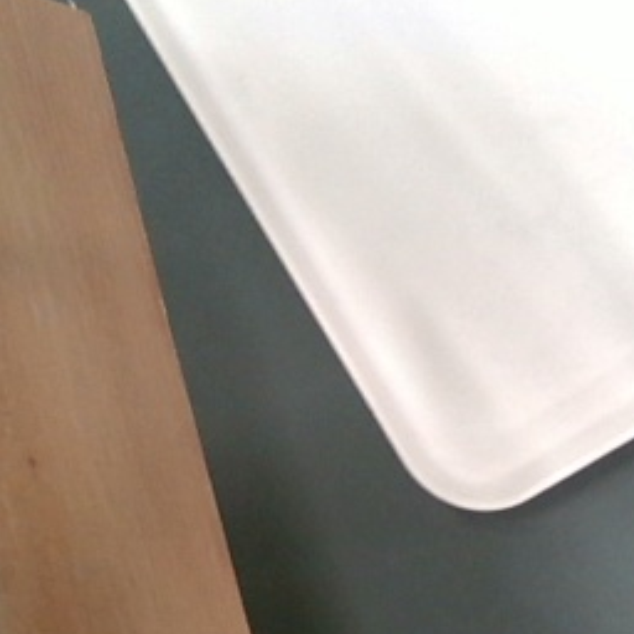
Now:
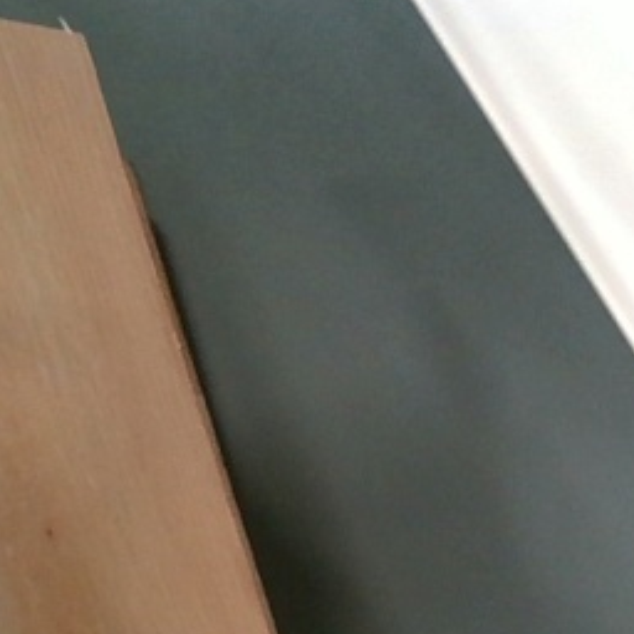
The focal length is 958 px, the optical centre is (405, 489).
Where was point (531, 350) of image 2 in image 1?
[293, 408]
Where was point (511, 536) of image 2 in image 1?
[282, 578]
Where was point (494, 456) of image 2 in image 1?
[266, 504]
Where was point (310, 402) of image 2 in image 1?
hidden
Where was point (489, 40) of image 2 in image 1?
[250, 138]
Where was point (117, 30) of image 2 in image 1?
out of view
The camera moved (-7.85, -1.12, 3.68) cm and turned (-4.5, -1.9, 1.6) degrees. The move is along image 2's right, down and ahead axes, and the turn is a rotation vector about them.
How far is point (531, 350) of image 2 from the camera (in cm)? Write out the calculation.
Match in image 1: (293, 408)
Lens distortion: small
Without the rotation = (293, 408) rotated by (4.5, 1.9, -1.6) degrees = (321, 335)
Parallax in x = 321 - 531 = -210 px
Pixels from centre = 321 - 405 = -84 px
Depth = (focal length * move right - pixels from centre * move ahead) / parallax = (958 * (-7.85) - (-84) * 3.68) / (-210) = (-7520.3 - (-309.12)) / (-210) = -7211.18 / (-210) = 34.3 cm
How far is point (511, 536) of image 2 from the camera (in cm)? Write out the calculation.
Match in image 1: (282, 578)
Lens distortion: small
Without the rotation = (282, 578) rotated by (4.5, 1.9, -1.6) degrees = (316, 505)
Parallax in x = 316 - 511 = -195 px
Pixels from centre = 316 - 405 = -89 px
Depth = (focal length * move right - pixels from centre * move ahead) / parallax = (958 * (-7.85) - (-89) * 3.68) / (-195) = (-7520.3 - (-327.52)) / (-195) = -7192.78 / (-195) = 36.9 cm
